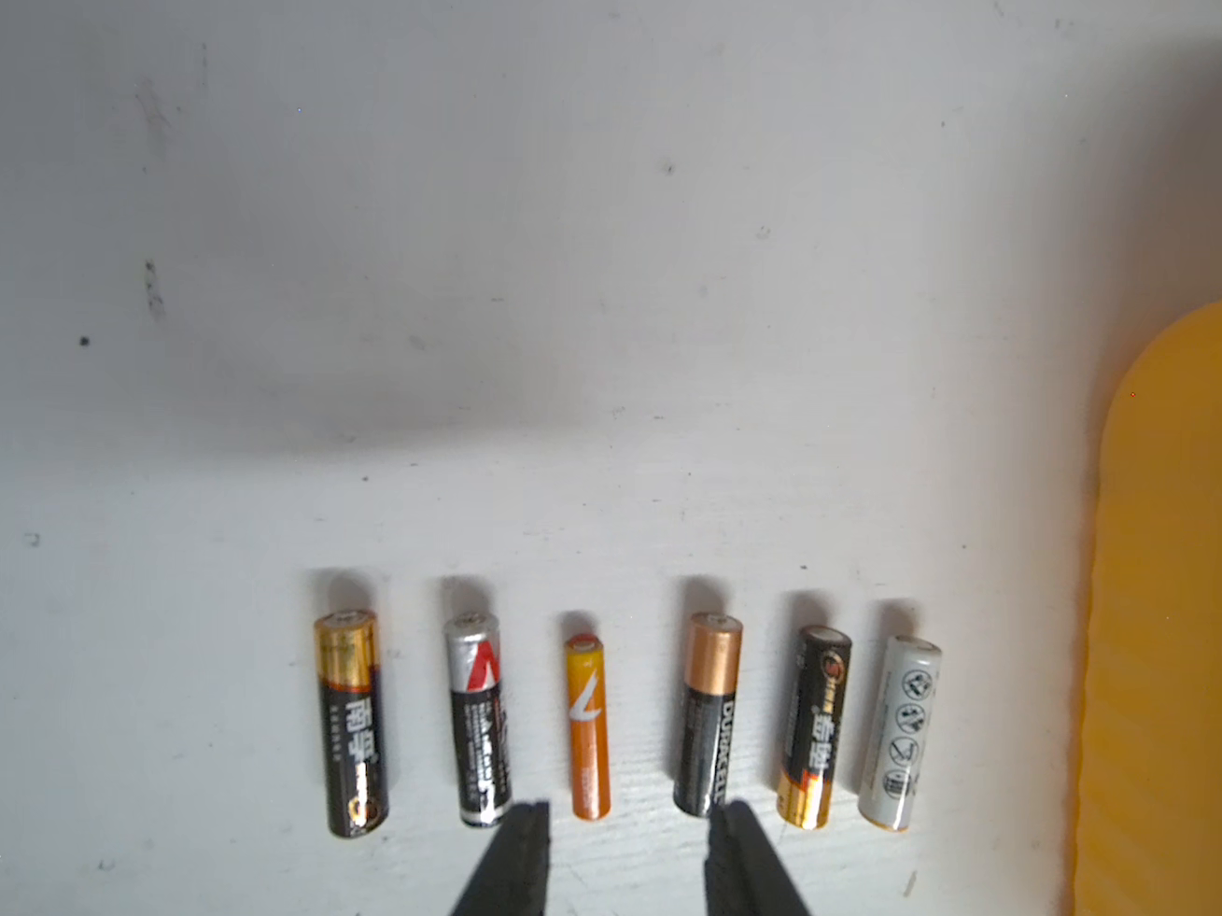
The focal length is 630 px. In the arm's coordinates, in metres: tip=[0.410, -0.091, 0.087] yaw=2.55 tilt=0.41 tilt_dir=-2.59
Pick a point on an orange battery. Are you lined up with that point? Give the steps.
Orange battery: pixel (586, 727)
Where the gripper would land: (588, 661)
Error right in the image ≈ -0.001 m
Error up in the image ≈ -0.016 m
Image right, in the arm's axes = (cos(yaw), sin(yaw)) = (cos(2.55), sin(2.55)) = (-0.830, 0.558)
Image up, in the arm's axes = (-sin(yaw), cos(yaw)) = (-0.558, -0.830)
Move = error right × image right + error up × image up = -0.001 × (-0.830, 0.558) + (-0.016) × (-0.558, -0.830) = (0.010, 0.013) m
New position = tip + move = (0.410, -0.091) + (0.010, 0.013) = (0.420, -0.078) m
Distance to move = √(0.010² + 0.013²) = 0.016 m
Lined up (within 0.02 m)? 0.016 < 0.02, so yes
